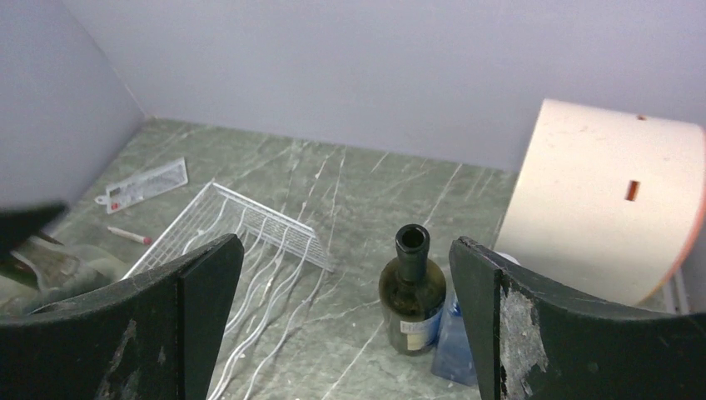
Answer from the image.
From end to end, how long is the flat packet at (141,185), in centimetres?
19.6 centimetres
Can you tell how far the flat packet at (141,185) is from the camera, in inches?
30.7 inches
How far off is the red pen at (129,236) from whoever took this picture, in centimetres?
70.3 centimetres
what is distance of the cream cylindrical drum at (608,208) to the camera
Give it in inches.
14.7 inches
